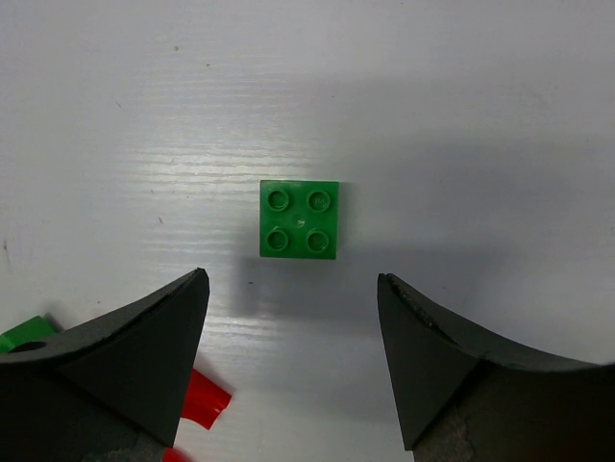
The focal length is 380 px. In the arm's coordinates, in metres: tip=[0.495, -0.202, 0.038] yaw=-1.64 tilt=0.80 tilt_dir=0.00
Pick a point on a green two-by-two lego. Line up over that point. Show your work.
Green two-by-two lego: pixel (299, 219)
Spot straight below the gripper: (296, 268)
Gap right in the picture ≈ 0.002 m
Gap up in the picture ≈ 0.022 m
Picture right, in the arm's axes = (cos(yaw), sin(yaw)) = (cos(-1.64), sin(-1.64)) = (-0.069, -0.998)
Picture up, in the arm's axes = (-sin(yaw), cos(yaw)) = (0.998, -0.069)
Move = gap right × picture right + gap up × picture up = 0.002 × (-0.069, -0.998) + 0.022 × (0.998, -0.069) = (0.022, -0.004) m
Target = tip + move = (0.495, -0.202) + (0.022, -0.004) = (0.517, -0.206) m
Distance to move = √(0.022² + (-0.004)²) = 0.022 m
Lined up to begin with (within 0.02 m)? 0.022 ≥ 0.02, so no
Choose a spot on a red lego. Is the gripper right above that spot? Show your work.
Red lego: pixel (202, 399)
Spot straight below the gripper: (296, 268)
Gap right in the picture ≈ -0.043 m
Gap up in the picture ≈ -0.063 m
Picture right, in the arm's axes = (cos(yaw), sin(yaw)) = (cos(-1.64), sin(-1.64)) = (-0.069, -0.998)
Picture up, in the arm's axes = (-sin(yaw), cos(yaw)) = (0.998, -0.069)
Move = gap right × picture right + gap up × picture up = -0.043 × (-0.069, -0.998) + (-0.063) × (0.998, -0.069) = (-0.060, 0.047) m
Target = tip + move = (0.495, -0.202) + (-0.060, 0.047) = (0.435, -0.155) m
Distance to move = √((-0.060)² + 0.047²) = 0.076 m
Lined up (within 0.02 m)? 0.076 ≥ 0.02, so no
